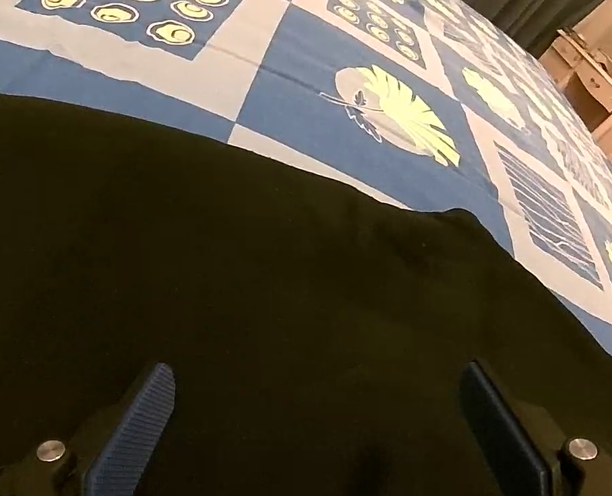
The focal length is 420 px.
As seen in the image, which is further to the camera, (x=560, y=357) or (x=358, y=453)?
(x=560, y=357)

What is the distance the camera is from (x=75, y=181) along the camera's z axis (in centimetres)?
13.1

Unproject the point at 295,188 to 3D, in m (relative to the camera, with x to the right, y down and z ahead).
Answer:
(-0.005, -0.026, 0.182)

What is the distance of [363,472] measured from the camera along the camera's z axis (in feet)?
0.403

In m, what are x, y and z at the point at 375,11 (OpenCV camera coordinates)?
(0.096, -0.336, 0.513)

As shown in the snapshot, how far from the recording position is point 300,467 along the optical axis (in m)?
0.116

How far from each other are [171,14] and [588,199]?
62.6cm

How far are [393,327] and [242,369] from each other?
0.072 meters

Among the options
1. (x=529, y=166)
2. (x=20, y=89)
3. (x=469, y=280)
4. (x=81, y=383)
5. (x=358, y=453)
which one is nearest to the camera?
(x=81, y=383)

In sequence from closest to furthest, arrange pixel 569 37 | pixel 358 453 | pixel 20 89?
pixel 358 453 < pixel 20 89 < pixel 569 37

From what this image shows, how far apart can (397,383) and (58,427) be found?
12.1cm

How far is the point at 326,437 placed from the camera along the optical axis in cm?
12.6

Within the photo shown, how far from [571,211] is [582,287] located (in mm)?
158

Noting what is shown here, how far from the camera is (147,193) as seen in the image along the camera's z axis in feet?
0.471

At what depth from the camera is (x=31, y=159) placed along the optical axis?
0.413ft

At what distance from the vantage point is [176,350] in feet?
0.399

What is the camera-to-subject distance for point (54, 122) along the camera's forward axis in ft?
0.453

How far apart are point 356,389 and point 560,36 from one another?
3.378 m

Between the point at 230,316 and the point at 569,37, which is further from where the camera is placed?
the point at 569,37

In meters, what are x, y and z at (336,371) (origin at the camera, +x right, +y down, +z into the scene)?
(0.011, 0.045, 0.145)

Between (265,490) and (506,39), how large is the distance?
1623 mm

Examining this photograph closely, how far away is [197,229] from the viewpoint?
0.485 feet

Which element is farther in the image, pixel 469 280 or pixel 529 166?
pixel 529 166
